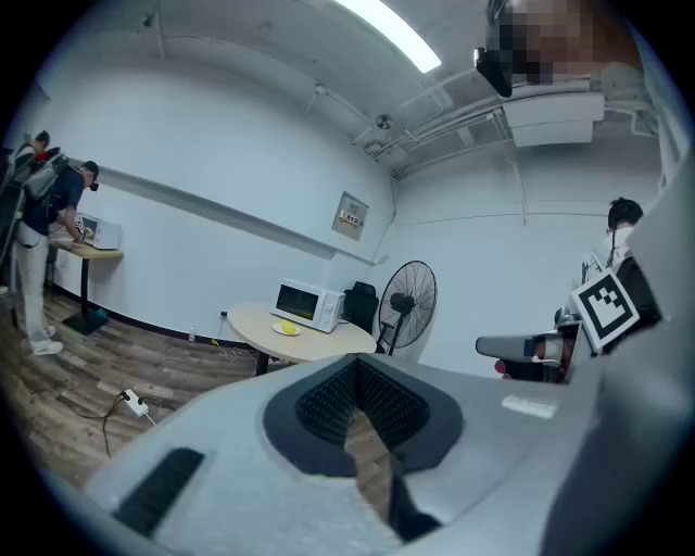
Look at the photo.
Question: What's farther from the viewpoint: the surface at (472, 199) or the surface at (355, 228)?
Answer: the surface at (355, 228)

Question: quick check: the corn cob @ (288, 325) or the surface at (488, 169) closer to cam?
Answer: the corn cob @ (288, 325)

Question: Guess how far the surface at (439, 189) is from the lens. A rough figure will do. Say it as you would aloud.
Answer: one hundred ninety centimetres

